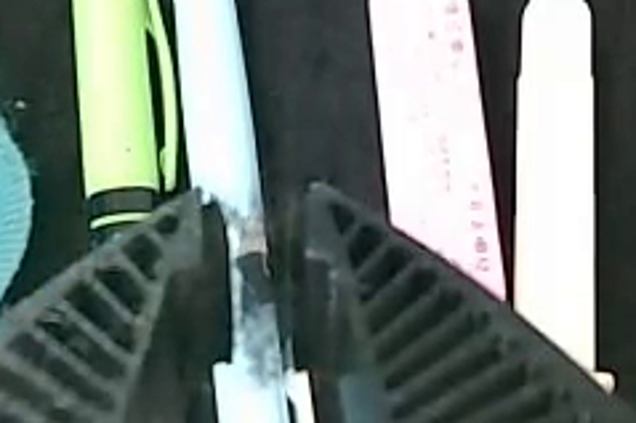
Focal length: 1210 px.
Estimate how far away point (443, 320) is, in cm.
11.4
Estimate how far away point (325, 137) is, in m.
0.204
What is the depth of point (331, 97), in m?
0.206
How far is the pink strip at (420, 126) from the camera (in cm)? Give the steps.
Actual size ~ 1.6 cm
Opposite edges: (381, 132), (481, 119)
Size in the image = sqrt((481 - 381)**2 + (132 - 119)**2) = 101 px
Depth = focal length * actual size / size in the image = 1210 * 1.6 / 101 = 19.2 cm
